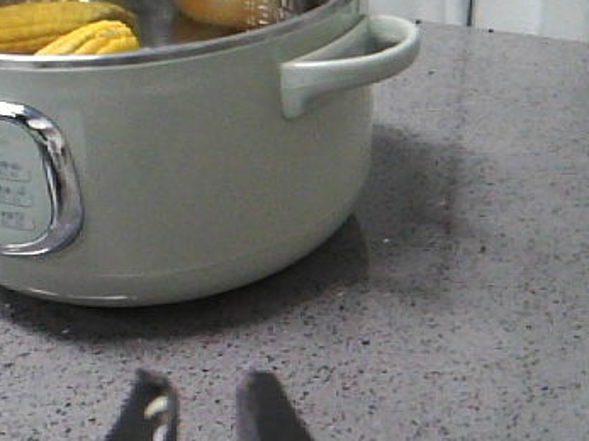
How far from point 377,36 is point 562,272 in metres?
0.148

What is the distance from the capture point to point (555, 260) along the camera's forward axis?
16.98 inches

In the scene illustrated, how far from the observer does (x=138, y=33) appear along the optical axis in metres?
0.491

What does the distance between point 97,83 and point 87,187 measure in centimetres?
4.6

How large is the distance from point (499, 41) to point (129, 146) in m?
0.449

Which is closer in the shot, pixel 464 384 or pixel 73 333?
pixel 464 384

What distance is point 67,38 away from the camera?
1.532 feet

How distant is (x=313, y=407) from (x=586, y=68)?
0.409 metres

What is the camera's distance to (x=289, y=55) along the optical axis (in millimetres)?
340

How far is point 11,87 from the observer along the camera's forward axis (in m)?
0.322

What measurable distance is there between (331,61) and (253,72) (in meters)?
0.031

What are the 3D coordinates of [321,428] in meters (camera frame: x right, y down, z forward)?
(0.010, 0.082, 0.333)

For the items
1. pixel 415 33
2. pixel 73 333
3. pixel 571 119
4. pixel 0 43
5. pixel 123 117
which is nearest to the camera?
pixel 123 117

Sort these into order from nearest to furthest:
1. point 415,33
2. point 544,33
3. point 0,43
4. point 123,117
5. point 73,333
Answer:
1. point 123,117
2. point 415,33
3. point 73,333
4. point 0,43
5. point 544,33

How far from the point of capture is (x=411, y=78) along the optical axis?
63.8 cm

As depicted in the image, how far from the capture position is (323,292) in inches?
16.10

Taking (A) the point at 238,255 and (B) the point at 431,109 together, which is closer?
(A) the point at 238,255

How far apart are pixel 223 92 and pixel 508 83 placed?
1.139ft

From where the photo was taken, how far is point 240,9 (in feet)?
1.541

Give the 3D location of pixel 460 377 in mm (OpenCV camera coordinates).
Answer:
(69, 65, 359)

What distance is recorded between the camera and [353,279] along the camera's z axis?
0.419m

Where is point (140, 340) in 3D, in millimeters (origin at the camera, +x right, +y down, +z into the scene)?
(-71, 55, 379)

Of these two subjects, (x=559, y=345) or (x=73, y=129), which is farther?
(x=559, y=345)
